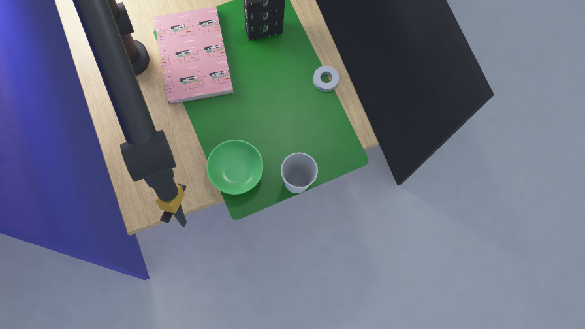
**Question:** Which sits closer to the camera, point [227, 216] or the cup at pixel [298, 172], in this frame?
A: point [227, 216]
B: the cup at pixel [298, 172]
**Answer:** B

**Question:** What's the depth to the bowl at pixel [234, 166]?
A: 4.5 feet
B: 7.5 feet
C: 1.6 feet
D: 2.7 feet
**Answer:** A

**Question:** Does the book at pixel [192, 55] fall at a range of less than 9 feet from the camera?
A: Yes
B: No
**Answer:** A

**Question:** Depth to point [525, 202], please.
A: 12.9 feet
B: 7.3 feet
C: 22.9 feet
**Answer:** B

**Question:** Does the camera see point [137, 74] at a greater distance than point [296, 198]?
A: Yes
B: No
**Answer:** B

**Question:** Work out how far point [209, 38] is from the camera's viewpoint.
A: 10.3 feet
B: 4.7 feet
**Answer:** B

